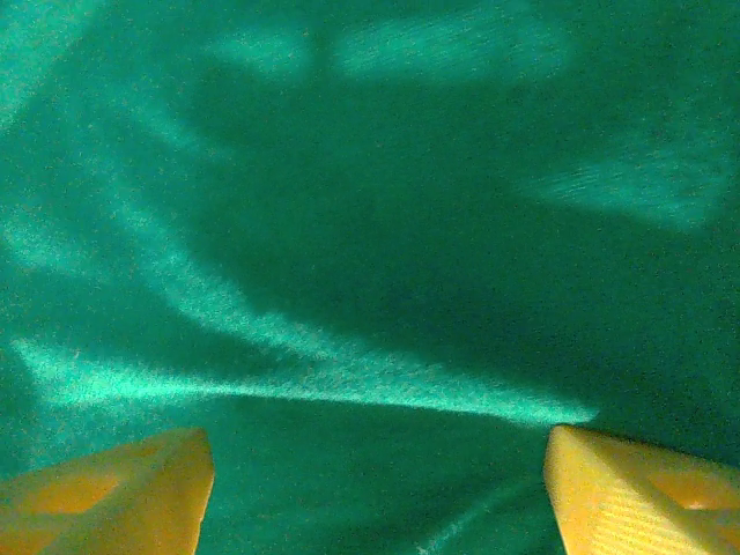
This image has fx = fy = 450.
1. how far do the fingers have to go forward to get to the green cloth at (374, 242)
16 mm
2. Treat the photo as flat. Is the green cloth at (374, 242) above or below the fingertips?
above
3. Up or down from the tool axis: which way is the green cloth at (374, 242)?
up
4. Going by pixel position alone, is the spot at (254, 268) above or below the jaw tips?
above
